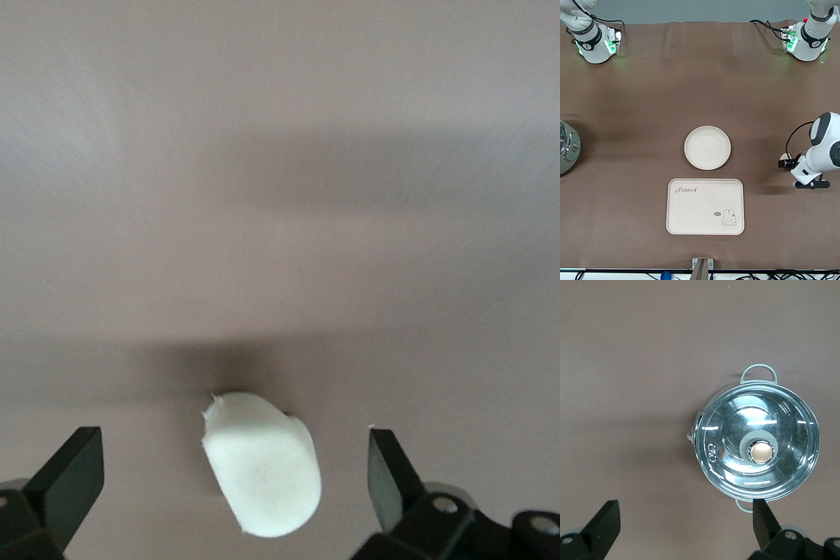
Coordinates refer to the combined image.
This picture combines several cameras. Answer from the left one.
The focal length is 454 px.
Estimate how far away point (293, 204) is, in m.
0.184
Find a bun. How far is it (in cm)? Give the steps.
Pixel: (262, 462)
Edge pixels: (235, 392), (295, 530)
Apparent size = √((295 - 235)² + (530 - 392)²) = 150 px
Actual size ≈ 6.3 cm
Distance = focal length · actual size / apparent size = 454 · 6.3 / 150 = 19.1 cm
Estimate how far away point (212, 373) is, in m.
0.206
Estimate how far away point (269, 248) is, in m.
0.189
